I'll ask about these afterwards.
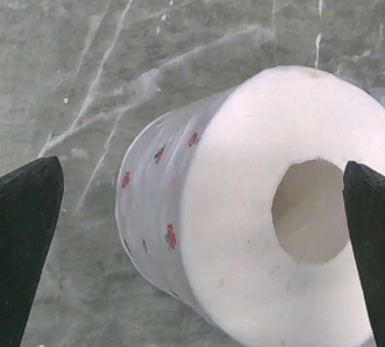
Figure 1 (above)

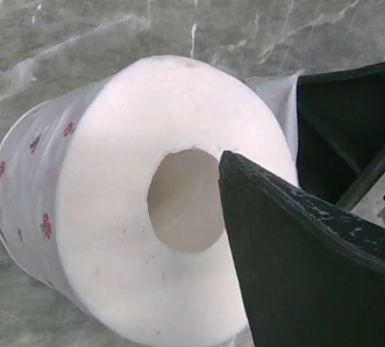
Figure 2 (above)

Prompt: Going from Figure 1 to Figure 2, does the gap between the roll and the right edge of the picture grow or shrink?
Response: grow

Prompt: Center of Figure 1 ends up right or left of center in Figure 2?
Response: left

